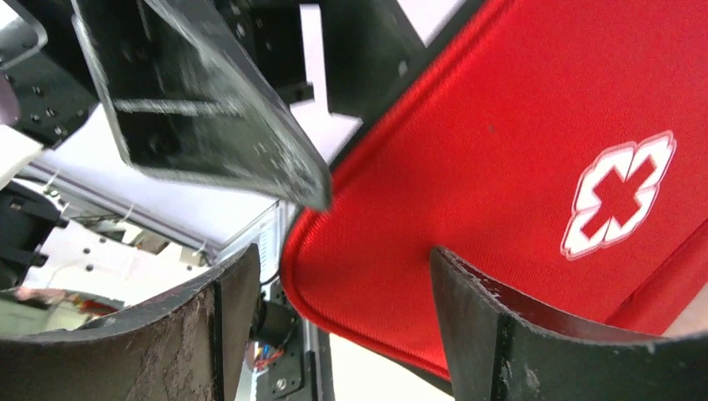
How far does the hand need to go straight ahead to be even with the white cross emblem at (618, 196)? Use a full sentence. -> The forward offset of the white cross emblem at (618, 196) from the gripper's fingertips along the tool axis is 1 in.
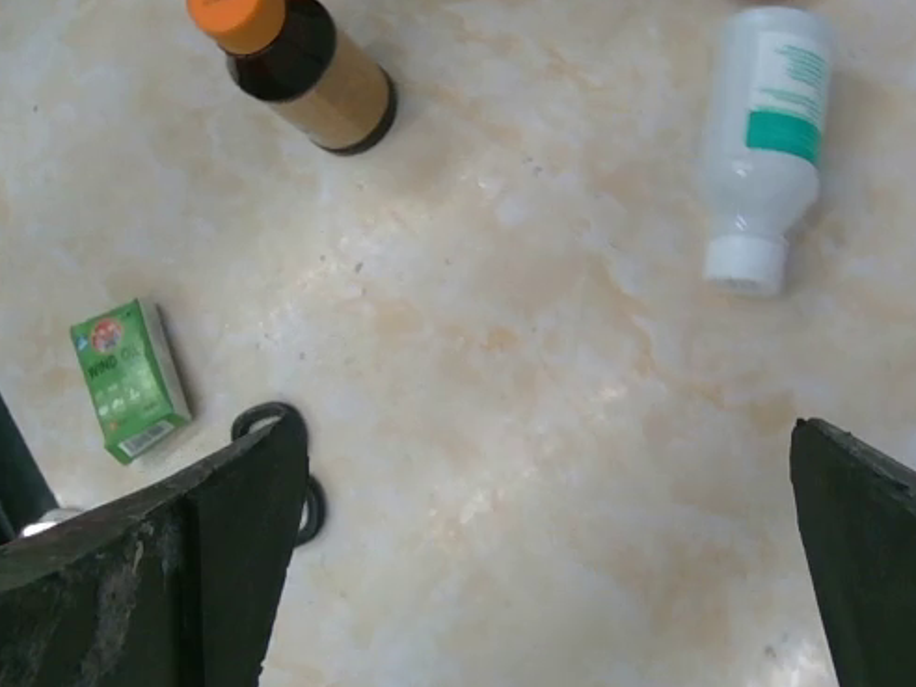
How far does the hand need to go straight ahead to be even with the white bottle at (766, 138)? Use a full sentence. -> The forward offset of the white bottle at (766, 138) from the gripper's fingertips along the tool axis is 6 in.
